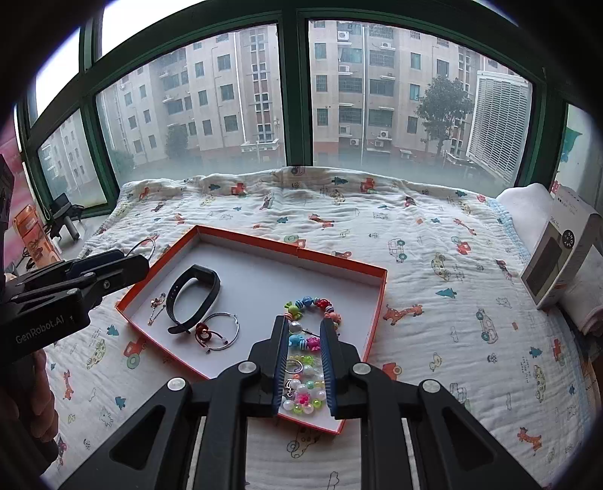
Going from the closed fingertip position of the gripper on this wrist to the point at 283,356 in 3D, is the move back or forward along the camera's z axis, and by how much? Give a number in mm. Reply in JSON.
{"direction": "back", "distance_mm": 36}

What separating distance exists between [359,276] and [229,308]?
0.539ft

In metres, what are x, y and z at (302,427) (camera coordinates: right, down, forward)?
(0.000, 0.146, 0.165)

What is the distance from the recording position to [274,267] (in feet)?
1.04

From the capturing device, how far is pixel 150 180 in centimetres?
49.7

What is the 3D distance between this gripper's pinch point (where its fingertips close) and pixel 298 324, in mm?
122

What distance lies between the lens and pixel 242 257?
1.097ft

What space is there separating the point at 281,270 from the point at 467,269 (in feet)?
0.92

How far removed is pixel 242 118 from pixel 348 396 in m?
0.53

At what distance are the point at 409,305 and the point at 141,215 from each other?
0.58m

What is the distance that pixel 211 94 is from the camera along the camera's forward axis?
0.39m

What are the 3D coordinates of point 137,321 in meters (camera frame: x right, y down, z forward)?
(-0.224, 0.082, 0.249)

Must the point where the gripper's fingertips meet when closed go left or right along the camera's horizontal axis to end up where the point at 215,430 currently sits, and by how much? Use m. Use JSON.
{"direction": "left", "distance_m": 0.026}

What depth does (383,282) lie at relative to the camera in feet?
0.82

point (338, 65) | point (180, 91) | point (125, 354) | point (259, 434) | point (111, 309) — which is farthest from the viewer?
point (180, 91)

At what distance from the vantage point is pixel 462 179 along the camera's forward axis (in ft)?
1.47

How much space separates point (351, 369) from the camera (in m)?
0.08

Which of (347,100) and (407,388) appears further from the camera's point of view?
(347,100)

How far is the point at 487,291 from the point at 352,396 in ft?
1.03

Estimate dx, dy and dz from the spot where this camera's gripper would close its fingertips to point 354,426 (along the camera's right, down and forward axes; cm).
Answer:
(4.4, 10.9, 3.4)

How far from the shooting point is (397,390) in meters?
0.07

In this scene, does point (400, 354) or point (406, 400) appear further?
point (400, 354)

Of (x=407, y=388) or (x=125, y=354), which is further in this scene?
(x=125, y=354)

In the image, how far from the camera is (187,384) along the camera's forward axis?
0.221 ft

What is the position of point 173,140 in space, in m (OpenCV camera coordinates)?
(-0.328, -0.306, 0.462)

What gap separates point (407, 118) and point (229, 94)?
15.10 inches

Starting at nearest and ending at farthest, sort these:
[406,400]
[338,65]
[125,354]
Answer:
[406,400] < [125,354] < [338,65]
